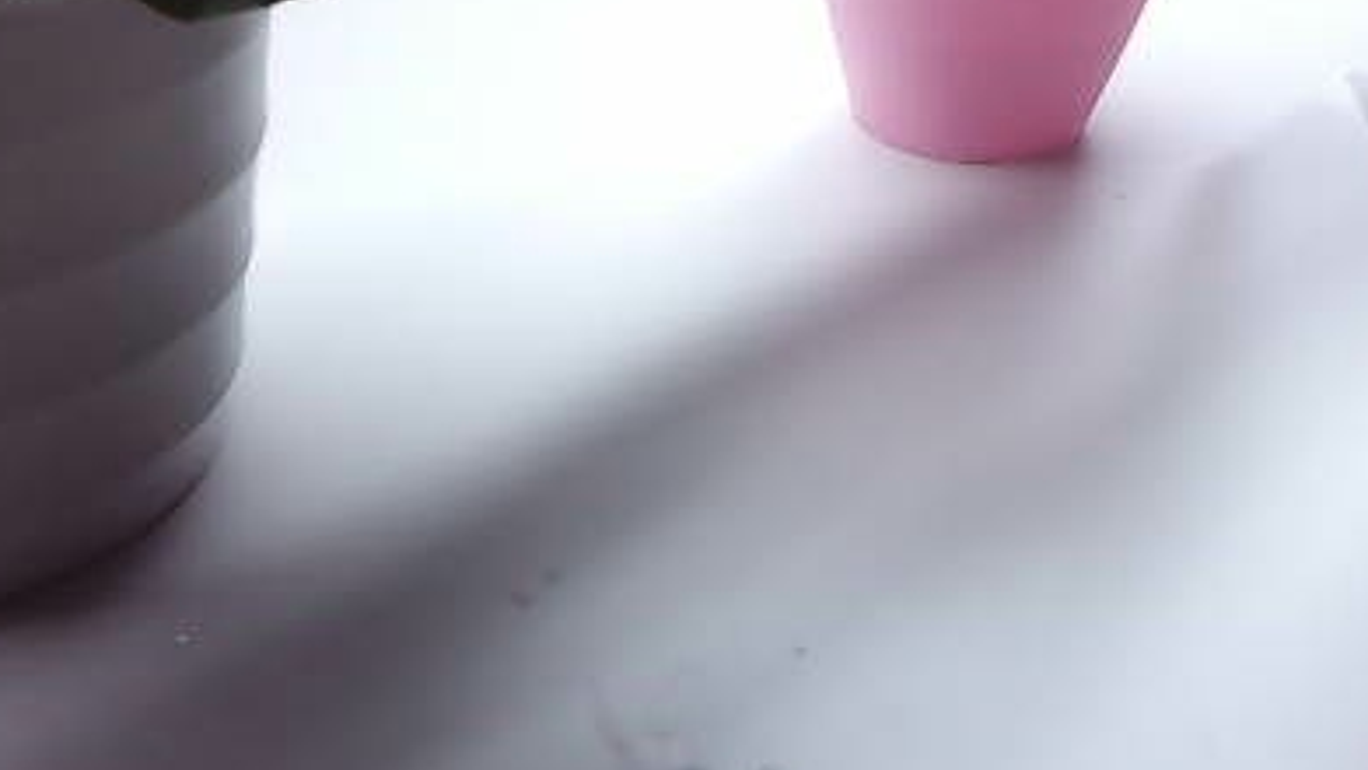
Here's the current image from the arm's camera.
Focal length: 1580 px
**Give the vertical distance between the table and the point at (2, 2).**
About 13.2 cm.

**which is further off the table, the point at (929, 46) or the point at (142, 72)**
The point at (142, 72).

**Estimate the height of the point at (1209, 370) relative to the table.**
About 0.0 cm.

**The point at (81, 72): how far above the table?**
About 11.7 cm.

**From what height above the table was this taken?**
About 23.2 cm.

